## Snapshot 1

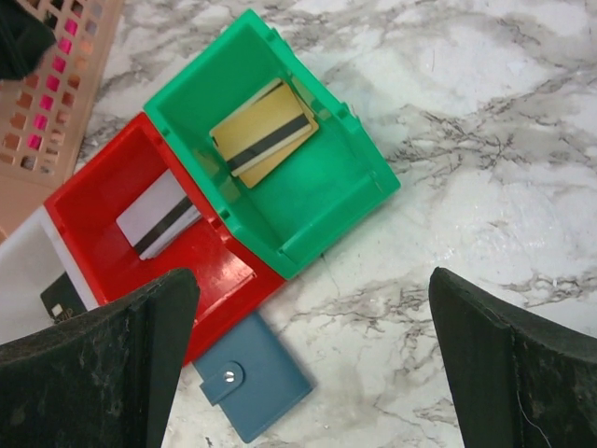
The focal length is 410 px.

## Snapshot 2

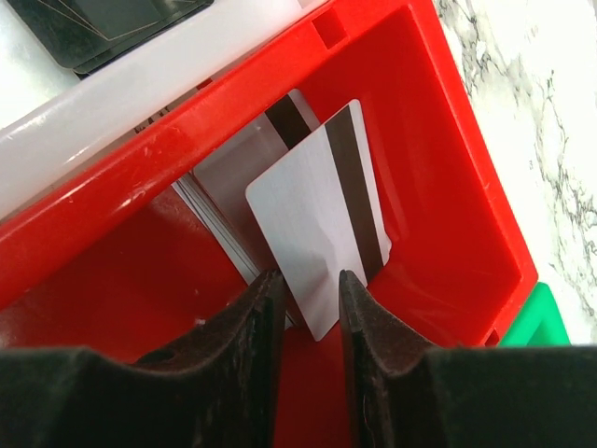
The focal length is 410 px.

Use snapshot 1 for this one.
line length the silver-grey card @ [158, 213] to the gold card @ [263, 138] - 12.6 cm.
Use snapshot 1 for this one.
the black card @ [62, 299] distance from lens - 42.5 cm.
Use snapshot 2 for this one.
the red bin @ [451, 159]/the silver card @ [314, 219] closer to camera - The red bin.
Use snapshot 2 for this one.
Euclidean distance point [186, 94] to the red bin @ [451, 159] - 8.2 cm.
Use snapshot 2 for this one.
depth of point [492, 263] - 14.2 cm.
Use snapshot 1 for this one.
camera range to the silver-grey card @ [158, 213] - 39.9 cm.
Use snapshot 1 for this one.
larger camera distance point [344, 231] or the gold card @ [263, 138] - The gold card @ [263, 138].
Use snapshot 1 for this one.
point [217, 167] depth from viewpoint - 35.8 cm.
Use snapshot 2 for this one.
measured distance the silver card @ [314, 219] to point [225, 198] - 3.3 cm.
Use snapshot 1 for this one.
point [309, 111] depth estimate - 36.7 cm.
